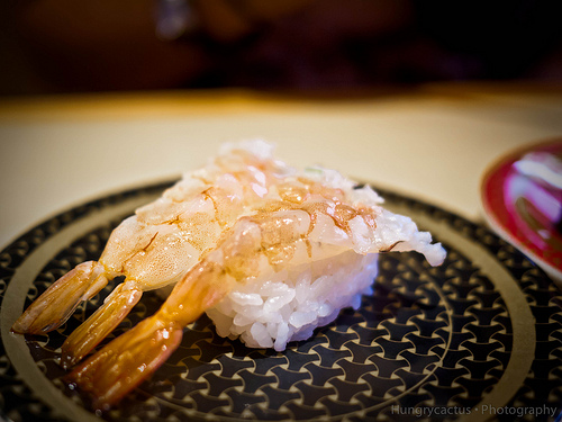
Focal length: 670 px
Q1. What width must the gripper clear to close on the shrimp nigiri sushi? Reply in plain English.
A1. Somewhere near 3.6 cm.

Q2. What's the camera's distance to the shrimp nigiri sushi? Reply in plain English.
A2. It's roughly 12.2 cm from the lens.

